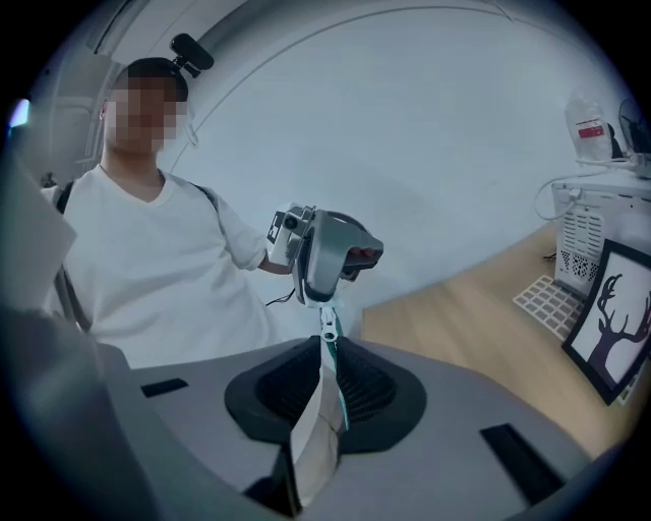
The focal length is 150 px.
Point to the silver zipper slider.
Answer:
[328, 328]

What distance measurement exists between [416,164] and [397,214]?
0.739 feet

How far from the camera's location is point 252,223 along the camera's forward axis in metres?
0.74

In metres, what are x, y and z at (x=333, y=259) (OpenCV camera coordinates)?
(0.004, -0.001, 0.130)

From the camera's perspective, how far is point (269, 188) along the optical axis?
668 millimetres

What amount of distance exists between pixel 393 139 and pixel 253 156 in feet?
2.12

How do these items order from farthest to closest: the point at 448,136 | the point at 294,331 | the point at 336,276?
1. the point at 294,331
2. the point at 448,136
3. the point at 336,276

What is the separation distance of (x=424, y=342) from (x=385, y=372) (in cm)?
38.7

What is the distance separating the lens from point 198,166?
70.2 centimetres

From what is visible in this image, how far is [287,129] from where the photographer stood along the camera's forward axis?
0.57 m

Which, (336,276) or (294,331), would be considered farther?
(294,331)

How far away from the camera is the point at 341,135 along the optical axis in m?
0.54

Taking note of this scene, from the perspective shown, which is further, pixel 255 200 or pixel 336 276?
pixel 255 200

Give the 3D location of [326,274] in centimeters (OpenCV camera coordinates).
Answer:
(-0.2, 1.1, 12.3)

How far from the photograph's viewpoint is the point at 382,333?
1.472ft

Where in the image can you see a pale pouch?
[314,439]

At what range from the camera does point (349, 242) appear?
14.7 cm

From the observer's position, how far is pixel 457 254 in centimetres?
56.2

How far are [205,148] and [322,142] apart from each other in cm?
74.8
